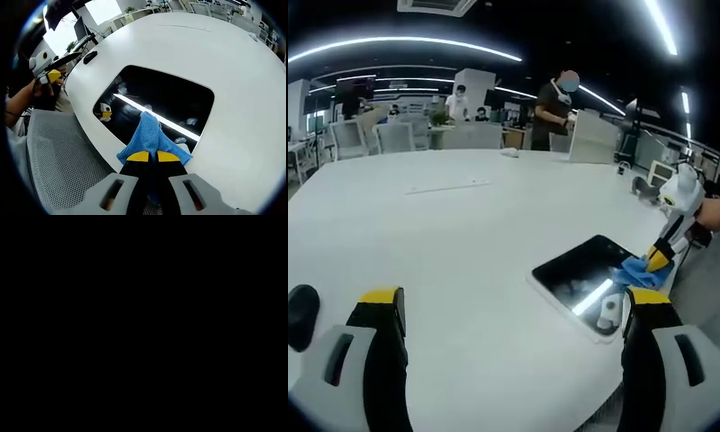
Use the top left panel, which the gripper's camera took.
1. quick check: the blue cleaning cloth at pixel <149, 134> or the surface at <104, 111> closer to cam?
blue cleaning cloth at pixel <149, 134>
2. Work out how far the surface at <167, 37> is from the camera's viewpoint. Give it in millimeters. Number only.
274
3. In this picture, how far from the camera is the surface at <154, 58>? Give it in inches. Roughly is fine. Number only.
9
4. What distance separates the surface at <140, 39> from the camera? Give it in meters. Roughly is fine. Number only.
0.32
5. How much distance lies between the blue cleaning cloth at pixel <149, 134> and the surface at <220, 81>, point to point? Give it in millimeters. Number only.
177
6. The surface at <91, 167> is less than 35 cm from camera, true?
Yep.
